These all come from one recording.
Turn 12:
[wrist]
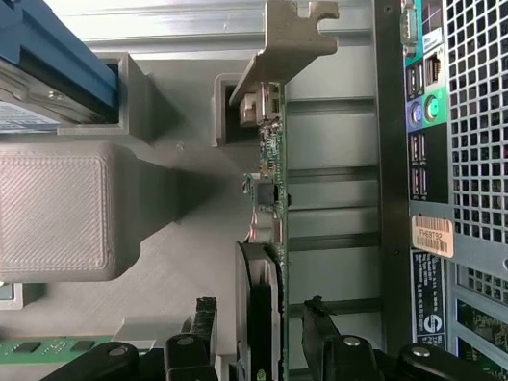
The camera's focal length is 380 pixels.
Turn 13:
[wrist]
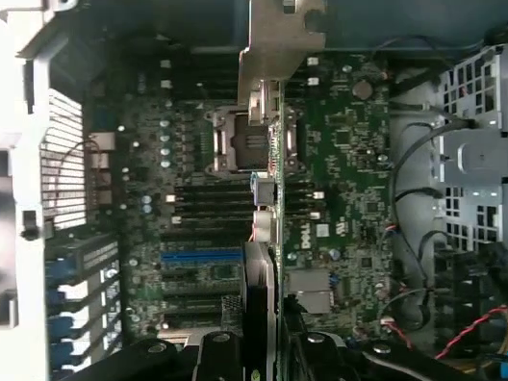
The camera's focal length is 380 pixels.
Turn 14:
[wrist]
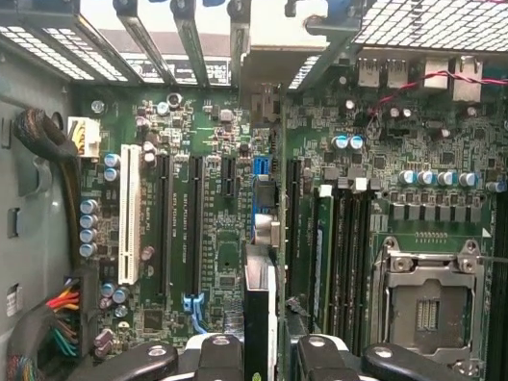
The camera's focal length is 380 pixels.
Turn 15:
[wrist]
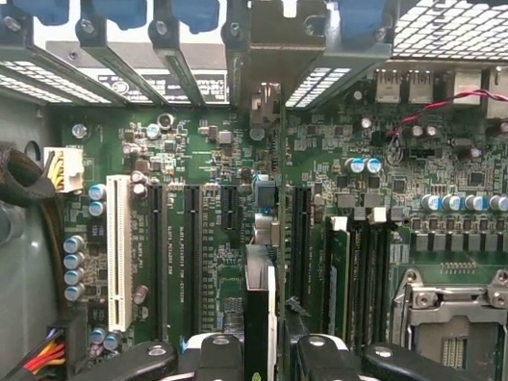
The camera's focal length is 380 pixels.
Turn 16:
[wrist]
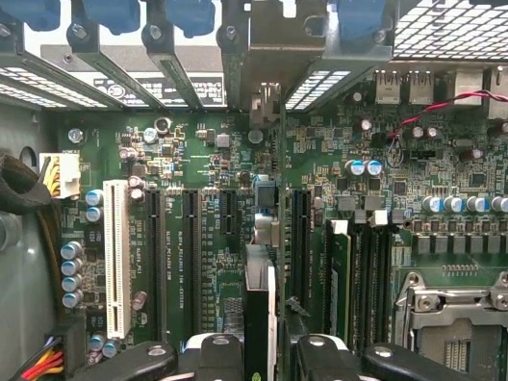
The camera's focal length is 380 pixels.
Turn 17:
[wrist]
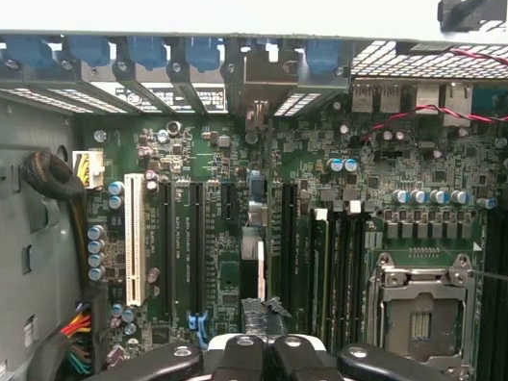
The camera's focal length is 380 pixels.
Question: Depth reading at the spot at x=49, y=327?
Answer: About 21.6 centimetres.

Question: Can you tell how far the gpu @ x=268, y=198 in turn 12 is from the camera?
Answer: Its depth is about 14.6 centimetres.

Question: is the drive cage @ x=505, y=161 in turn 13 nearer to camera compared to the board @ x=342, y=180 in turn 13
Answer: Yes

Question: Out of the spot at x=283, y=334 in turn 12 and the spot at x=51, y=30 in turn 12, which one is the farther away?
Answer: The spot at x=283, y=334 in turn 12, I'd say.

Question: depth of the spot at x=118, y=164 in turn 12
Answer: Roughly 7.7 centimetres.

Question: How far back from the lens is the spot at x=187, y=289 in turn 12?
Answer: Close to 21.6 centimetres.

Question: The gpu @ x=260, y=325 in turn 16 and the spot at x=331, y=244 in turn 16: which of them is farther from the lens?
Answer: The spot at x=331, y=244 in turn 16 is farther.

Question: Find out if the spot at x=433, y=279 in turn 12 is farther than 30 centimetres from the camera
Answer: No

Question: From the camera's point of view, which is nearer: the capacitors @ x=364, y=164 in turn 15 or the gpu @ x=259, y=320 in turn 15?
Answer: It looks like the gpu is nearer.

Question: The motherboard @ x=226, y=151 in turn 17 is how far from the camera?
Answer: The motherboard @ x=226, y=151 in turn 17 sits about 25.3 centimetres away.

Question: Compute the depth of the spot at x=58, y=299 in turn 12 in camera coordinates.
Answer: It's about 21.0 centimetres away.

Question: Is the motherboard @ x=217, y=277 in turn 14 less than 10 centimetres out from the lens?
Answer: No

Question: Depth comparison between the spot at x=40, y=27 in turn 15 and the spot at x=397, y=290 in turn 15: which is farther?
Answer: That would be the spot at x=397, y=290 in turn 15.

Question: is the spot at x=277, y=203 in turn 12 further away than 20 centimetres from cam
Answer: No

